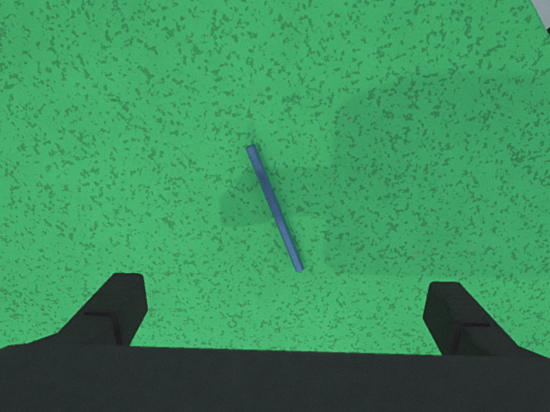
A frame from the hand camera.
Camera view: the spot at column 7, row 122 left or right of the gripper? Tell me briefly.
Hmm, left.

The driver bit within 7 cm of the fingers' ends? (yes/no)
yes

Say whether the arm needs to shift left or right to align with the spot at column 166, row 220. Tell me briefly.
The spot at column 166, row 220? left.

